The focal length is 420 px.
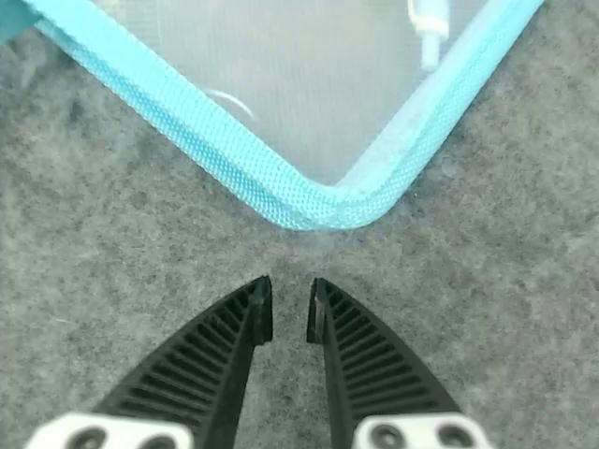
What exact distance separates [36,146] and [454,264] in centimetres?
14.1

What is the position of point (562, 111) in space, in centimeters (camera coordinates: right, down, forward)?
(9.3, -4.2, 15.6)

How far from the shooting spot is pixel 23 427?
0.410ft

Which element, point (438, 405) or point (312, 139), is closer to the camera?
point (438, 405)

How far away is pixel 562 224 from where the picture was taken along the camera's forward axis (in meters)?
0.152

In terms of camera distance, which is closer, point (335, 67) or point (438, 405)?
point (438, 405)

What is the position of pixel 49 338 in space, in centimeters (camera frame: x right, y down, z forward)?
(-7.8, 3.4, 12.8)

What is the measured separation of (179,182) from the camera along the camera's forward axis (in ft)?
0.447

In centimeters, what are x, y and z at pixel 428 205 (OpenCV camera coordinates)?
(4.2, -0.7, 14.6)

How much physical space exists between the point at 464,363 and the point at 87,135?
14.4 cm

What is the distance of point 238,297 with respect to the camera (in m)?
0.116

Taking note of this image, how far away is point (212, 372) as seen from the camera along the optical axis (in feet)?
0.295

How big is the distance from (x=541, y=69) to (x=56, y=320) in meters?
0.186

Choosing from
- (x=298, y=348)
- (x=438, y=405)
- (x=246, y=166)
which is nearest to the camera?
(x=438, y=405)

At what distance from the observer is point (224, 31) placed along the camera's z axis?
142mm

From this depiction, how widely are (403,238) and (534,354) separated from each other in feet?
0.200

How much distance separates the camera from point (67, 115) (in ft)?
0.438

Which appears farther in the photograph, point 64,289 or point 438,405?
point 64,289

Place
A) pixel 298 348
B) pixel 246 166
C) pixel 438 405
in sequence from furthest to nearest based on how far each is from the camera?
pixel 298 348 > pixel 246 166 > pixel 438 405

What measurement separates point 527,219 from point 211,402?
0.124 meters

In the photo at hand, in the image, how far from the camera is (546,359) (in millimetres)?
147

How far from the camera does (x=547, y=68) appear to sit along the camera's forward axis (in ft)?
0.513

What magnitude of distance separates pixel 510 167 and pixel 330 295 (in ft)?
0.274
